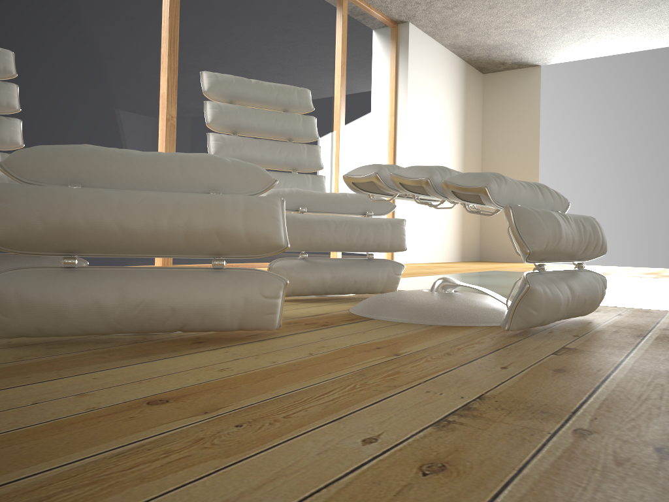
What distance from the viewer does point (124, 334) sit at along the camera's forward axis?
3.99 feet

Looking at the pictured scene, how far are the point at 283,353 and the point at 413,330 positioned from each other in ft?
1.40

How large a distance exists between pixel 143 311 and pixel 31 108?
2.25 m

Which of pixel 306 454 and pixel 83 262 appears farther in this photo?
pixel 83 262

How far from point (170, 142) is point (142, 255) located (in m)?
2.57

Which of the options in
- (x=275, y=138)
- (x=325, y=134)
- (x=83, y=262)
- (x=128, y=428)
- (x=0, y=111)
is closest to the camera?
(x=128, y=428)

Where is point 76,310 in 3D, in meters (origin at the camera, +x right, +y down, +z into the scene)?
(-0.47, 0.14, 1.06)

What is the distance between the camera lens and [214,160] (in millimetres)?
1292

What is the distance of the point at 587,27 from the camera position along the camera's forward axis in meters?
5.90

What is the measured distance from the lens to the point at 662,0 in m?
5.21

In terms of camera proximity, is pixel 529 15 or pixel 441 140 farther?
pixel 441 140

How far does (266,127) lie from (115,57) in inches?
47.8

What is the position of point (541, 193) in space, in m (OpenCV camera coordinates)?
(0.58, -0.11, 1.62)

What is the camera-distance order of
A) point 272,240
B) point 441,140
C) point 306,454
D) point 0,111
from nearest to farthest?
point 306,454, point 272,240, point 0,111, point 441,140

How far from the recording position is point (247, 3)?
414 cm

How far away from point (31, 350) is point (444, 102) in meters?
6.09

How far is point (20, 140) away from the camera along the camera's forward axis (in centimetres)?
230

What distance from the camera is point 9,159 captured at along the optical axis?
3.73ft

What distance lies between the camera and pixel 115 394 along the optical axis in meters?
0.76

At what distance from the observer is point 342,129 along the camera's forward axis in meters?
5.12

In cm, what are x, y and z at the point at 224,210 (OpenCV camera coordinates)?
(-22, -5, 116)

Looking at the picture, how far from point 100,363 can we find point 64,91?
2509 mm

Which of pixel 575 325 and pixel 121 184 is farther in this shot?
pixel 575 325
